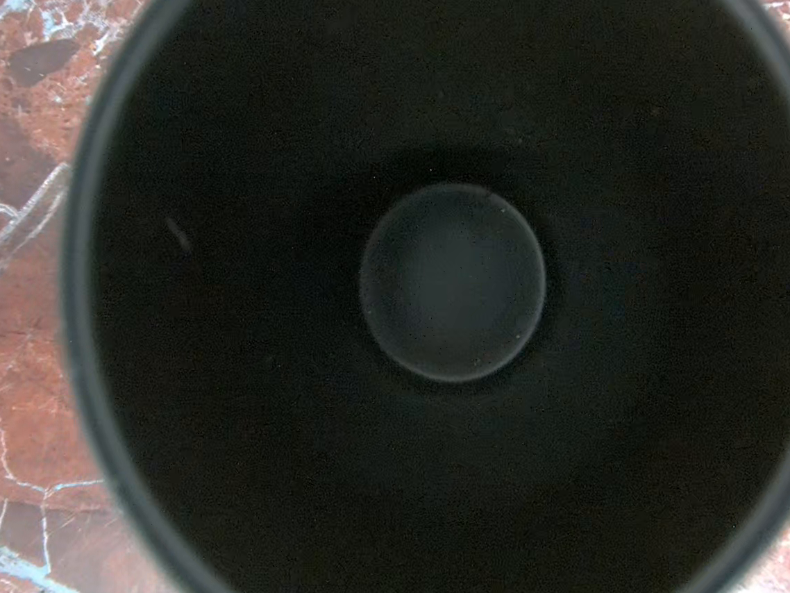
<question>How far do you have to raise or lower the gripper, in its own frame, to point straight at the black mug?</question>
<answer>2.2 cm up</answer>
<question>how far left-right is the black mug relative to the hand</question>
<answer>0.6 cm right</answer>
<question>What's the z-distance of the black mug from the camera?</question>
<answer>14.3 cm</answer>
